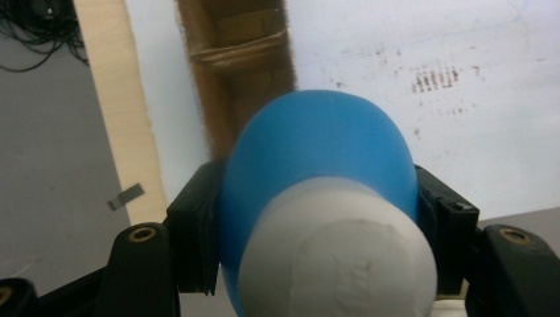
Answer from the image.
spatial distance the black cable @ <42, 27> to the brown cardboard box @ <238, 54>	122.8 cm.
